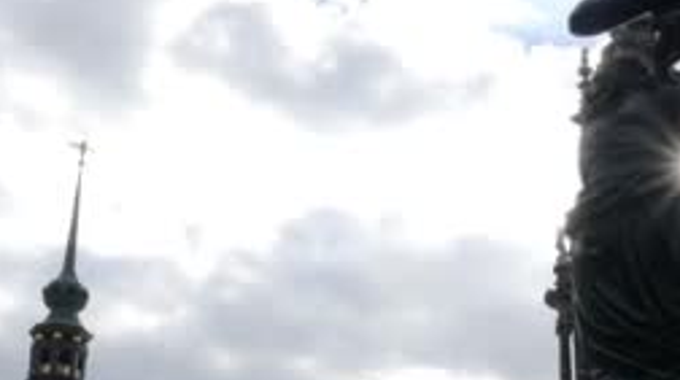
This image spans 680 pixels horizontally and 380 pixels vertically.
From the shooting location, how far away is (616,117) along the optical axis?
5597 millimetres

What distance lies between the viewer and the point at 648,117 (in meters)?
5.53

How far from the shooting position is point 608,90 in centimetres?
568

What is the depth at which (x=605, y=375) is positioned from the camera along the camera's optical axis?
17.5 ft

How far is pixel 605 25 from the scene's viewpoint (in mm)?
5958

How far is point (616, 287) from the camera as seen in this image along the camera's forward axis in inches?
211

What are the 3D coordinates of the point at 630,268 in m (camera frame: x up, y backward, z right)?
(-0.34, -5.34, 1.24)

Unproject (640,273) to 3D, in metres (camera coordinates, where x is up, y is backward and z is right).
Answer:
(-0.36, -5.34, 1.28)

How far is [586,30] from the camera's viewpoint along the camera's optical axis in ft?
19.5

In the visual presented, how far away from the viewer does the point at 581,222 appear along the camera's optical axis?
5.46m

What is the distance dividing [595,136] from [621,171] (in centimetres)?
24

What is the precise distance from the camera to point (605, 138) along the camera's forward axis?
5555 millimetres

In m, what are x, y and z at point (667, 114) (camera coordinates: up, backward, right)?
(0.33, -5.57, 1.45)
